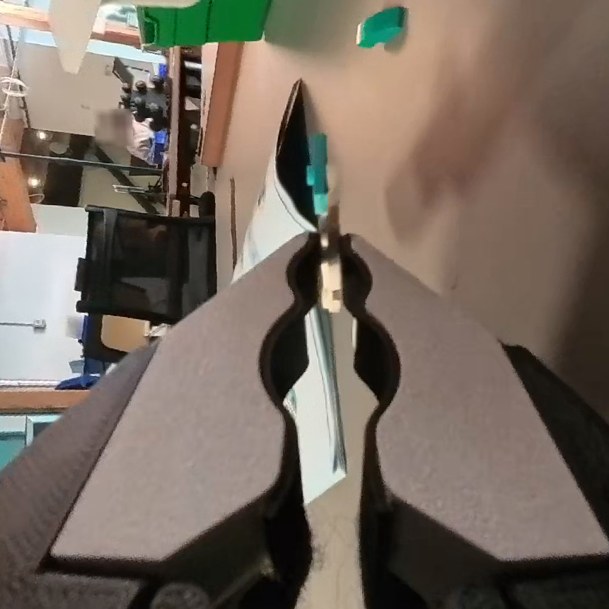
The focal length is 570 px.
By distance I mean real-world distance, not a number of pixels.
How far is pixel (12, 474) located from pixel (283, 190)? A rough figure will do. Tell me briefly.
Pixel (12, 474) and pixel (283, 190) sit about 10 inches from each other.
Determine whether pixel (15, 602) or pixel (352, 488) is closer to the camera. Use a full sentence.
For pixel (15, 602) versus pixel (352, 488), closer to the camera is pixel (15, 602).
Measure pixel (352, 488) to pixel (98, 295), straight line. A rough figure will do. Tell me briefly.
The 3D distance between pixel (352, 488) and pixel (98, 295) comes to 79 inches.
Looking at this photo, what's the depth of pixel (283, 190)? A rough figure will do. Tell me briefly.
The scene depth at pixel (283, 190) is 12 inches.
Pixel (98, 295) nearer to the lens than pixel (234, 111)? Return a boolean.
false
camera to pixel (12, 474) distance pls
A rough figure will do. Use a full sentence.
Relative to the camera, pixel (12, 474) sits at a depth of 3 inches.
